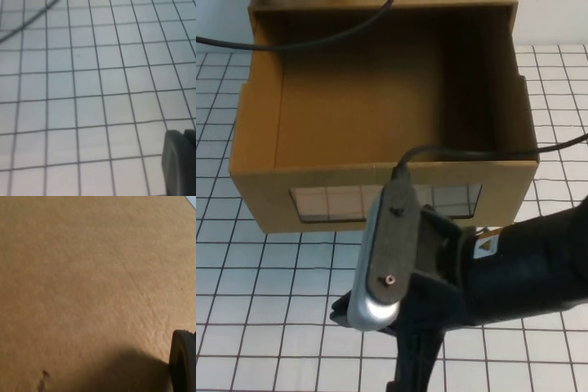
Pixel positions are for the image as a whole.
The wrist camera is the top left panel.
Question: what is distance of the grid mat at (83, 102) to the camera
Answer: 0.403 metres or so.

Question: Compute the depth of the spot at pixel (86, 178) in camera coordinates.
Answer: I'd say 0.343 metres.

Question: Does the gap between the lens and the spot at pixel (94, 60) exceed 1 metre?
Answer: no

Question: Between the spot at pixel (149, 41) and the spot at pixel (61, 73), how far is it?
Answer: That's roughly 0.180 metres.

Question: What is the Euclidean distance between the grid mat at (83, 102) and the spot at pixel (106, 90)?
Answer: Around 0.046 metres, point to point.

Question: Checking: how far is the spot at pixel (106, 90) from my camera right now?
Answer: Looks like 0.417 metres.

